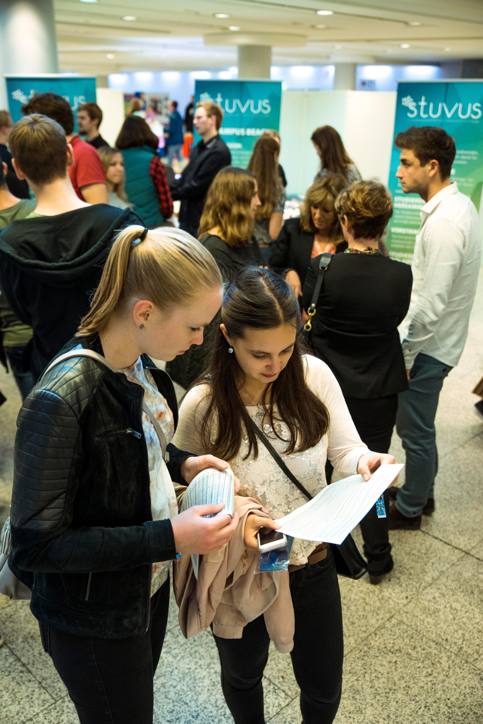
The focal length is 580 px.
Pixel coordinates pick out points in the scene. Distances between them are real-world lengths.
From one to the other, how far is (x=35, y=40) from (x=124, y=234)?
617 cm

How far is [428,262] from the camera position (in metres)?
2.58

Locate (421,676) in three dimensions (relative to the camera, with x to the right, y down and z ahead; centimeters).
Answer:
(66, 115, 214)

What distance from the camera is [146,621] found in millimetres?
1182

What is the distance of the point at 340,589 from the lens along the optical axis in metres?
2.50

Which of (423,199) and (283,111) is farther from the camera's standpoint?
(283,111)

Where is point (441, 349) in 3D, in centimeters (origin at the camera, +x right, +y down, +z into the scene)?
(93, -6, 271)

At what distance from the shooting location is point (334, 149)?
4128mm

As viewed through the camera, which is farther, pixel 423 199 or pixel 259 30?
pixel 259 30

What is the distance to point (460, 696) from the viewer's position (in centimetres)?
205

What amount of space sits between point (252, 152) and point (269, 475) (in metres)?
4.51

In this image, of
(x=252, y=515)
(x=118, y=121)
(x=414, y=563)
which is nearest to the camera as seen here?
(x=252, y=515)

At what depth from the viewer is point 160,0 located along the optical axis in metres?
7.10

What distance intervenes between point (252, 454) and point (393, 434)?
2.80m

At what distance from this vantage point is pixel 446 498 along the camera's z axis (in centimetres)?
320

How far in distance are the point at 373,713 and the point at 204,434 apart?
126cm

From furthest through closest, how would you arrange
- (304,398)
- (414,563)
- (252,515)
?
(414,563) → (304,398) → (252,515)

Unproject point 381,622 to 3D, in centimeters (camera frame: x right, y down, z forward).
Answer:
(57, 106, 239)

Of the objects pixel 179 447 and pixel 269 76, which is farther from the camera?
pixel 269 76

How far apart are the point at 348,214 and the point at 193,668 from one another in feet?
6.00

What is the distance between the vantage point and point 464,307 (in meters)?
2.70

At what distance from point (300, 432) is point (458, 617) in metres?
1.48

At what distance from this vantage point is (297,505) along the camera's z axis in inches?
57.9
